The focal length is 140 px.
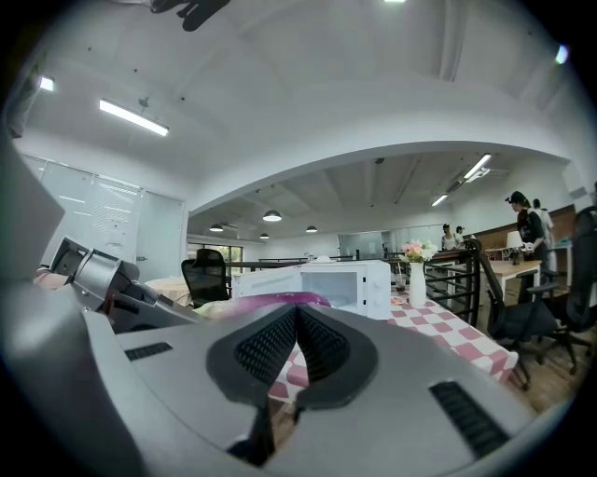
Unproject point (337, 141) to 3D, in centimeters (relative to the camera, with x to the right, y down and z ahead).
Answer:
(43.5, -115.2, 147.8)

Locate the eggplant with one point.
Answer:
[279, 300]

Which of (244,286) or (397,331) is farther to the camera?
(244,286)

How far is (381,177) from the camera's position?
341.8 cm

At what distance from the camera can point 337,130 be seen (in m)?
1.496

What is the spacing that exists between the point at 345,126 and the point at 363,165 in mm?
1933

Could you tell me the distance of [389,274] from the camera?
0.519 metres

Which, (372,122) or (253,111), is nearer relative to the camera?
(372,122)

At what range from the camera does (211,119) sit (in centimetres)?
182.0

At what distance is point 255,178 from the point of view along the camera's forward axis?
196.7 cm

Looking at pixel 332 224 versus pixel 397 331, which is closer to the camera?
pixel 397 331

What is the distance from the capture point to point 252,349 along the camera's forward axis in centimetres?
6.0

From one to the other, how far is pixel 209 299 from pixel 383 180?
457.0cm

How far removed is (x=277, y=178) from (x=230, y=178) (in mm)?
1024

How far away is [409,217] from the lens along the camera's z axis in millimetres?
4587

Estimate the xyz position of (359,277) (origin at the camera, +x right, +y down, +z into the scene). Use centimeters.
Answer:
(26.3, 18.2, 59.4)

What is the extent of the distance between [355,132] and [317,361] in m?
1.969

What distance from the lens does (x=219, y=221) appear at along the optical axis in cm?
510.4
